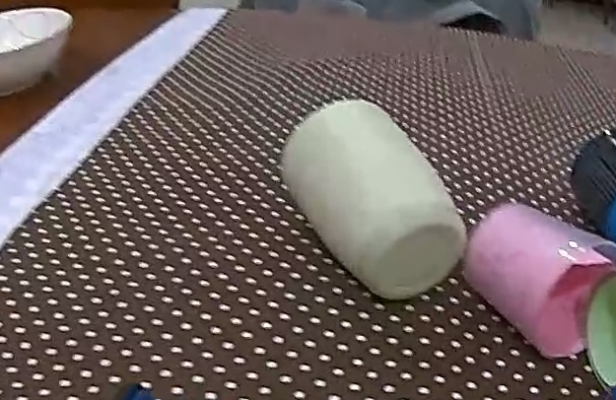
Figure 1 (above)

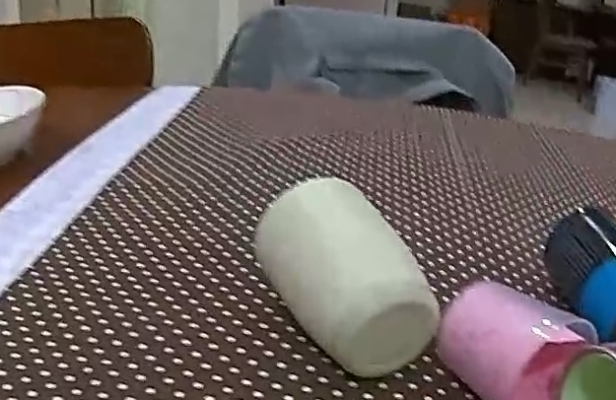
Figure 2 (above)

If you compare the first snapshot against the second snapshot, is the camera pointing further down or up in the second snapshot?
up
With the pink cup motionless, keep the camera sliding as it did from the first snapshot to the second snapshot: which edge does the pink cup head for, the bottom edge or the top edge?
the bottom edge
